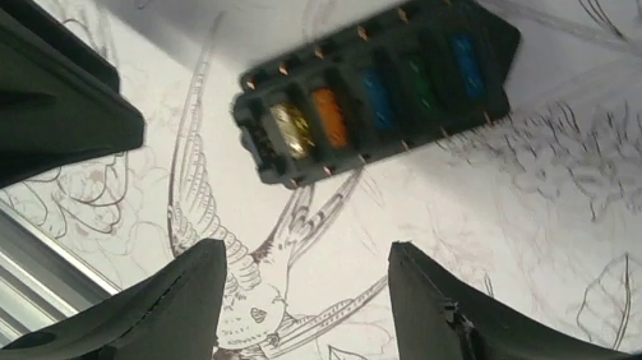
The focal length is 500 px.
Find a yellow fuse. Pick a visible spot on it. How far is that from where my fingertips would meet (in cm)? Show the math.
Where the fingertips would meet: at (294, 252), depth: about 14.9 cm
Yellow fuse: at (294, 130), depth: about 17.5 cm
Ahead = object depth - fingertip depth = 17.5 - 14.9 = 2.6 cm
Right of the fingertips: about -0.1 cm
Down from the fingertips: about -3.9 cm
Total distance = sqrt(ahead^2 + right^2 + down^2) = sqrt(2.6^2 + (-0.1)^2 + (-3.9)^2) = 4.7 cm
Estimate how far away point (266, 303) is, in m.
0.25
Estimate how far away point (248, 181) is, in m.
0.23
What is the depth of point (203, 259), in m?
0.12
